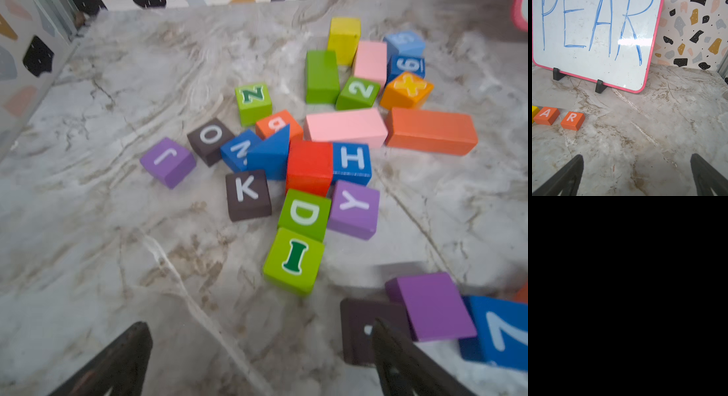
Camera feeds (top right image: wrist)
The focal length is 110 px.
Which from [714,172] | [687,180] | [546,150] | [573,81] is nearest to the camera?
[714,172]

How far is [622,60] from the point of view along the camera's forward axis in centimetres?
26.5

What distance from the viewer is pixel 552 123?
22.7cm

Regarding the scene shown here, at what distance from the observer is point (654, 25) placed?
23.1 centimetres

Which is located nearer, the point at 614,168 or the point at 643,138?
the point at 614,168

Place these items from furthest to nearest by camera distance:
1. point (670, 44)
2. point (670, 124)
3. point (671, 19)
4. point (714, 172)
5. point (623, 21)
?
point (670, 44) > point (671, 19) > point (623, 21) > point (670, 124) > point (714, 172)

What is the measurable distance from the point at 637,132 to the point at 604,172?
0.081 m

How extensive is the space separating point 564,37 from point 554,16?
0.055 meters

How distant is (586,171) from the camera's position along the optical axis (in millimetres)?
167

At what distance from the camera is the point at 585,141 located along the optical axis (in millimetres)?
202

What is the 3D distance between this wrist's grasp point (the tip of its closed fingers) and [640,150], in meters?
0.100

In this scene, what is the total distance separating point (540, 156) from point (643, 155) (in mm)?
164

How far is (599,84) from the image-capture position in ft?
0.917

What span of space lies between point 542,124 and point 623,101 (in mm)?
164

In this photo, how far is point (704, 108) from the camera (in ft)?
0.859

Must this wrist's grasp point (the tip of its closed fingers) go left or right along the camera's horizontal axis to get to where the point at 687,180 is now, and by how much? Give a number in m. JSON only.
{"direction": "right", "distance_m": 0.078}

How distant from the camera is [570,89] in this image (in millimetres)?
302

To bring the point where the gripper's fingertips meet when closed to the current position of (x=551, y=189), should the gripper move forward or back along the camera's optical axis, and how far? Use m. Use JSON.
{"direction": "back", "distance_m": 0.030}

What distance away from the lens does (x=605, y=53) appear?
0.902 ft

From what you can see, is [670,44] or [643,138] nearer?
[643,138]

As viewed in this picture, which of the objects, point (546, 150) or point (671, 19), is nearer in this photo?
point (546, 150)

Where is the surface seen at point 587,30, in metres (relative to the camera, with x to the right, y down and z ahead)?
(-0.102, -0.155, 0.279)

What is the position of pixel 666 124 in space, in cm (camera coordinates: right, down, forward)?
(7.8, 5.2, 22.8)

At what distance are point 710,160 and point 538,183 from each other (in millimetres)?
260

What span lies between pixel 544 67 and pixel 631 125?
0.306 metres

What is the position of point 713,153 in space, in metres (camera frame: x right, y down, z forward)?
(0.149, 0.092, 0.185)

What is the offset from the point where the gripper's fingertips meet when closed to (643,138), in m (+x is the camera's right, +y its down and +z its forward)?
(0.019, 0.020, 0.111)
